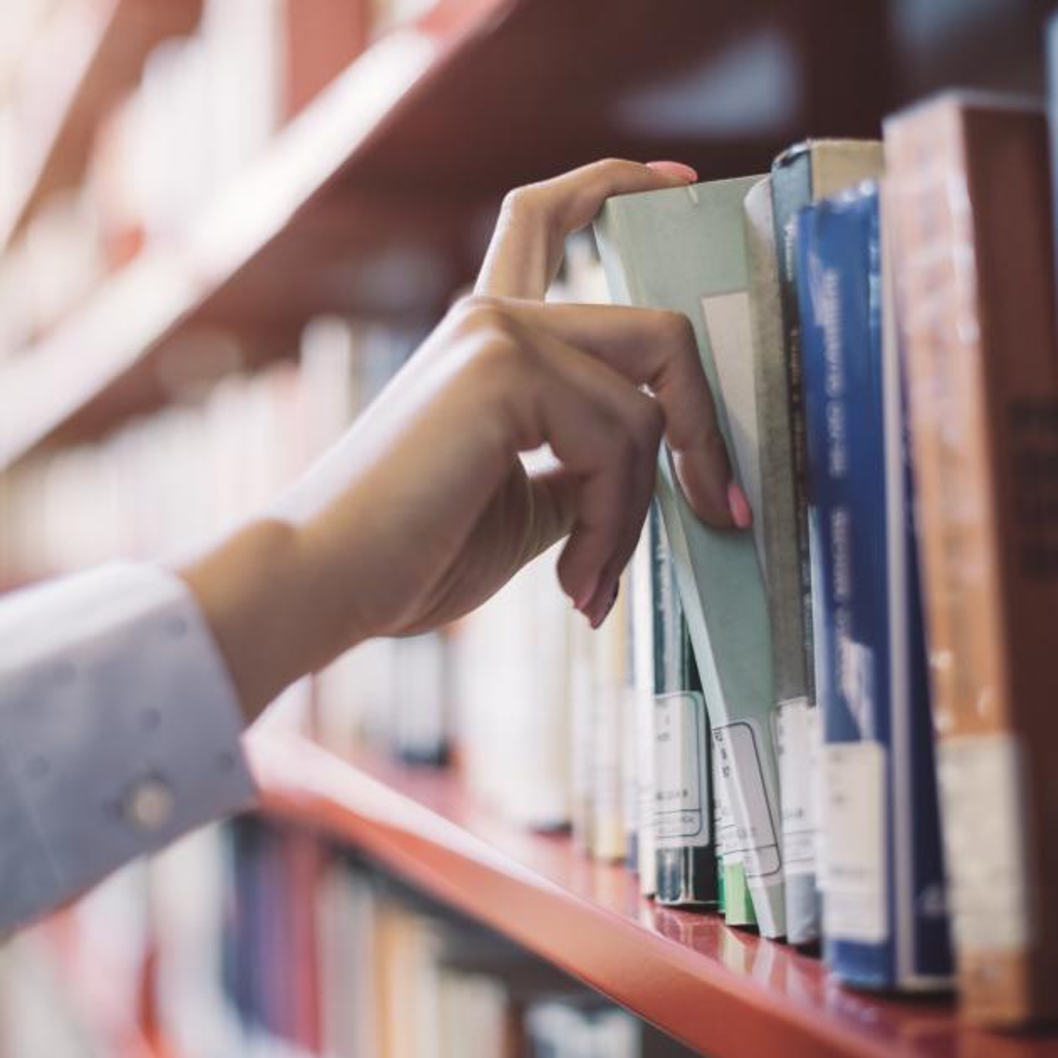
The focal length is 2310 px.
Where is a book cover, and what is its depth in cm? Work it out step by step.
Position in the image: (864, 622)
Edge pixels: (837, 199), (890, 984)
Span in the image = √((890 - 837)² + (984 - 199)²) = 787 px
True span ≈ 22.1 cm
Distance from the camera = focal length × true span / span in the image = 2310 × 22.1 / 787 = 64.9 cm
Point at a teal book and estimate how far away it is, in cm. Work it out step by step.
Position in the image: (716, 560)
Edge pixels: (675, 190), (769, 936)
Span in the image = √((769 - 675)² + (936 - 190)²) = 752 px
True span ≈ 24.0 cm
Distance from the camera = focal length × true span / span in the image = 2310 × 24.0 / 752 = 73.7 cm
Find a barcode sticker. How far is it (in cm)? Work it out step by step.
Position in the image: (984, 842)
Edge pixels: (976, 736), (995, 951)
Span in the image = √((995 - 976)² + (951 - 736)²) = 216 px
True span ≈ 5.7 cm
Distance from the camera = focal length × true span / span in the image = 2310 × 5.7 / 216 = 61.0 cm
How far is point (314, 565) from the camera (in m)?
0.705
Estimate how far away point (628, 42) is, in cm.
88.0
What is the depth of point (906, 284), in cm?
63.0
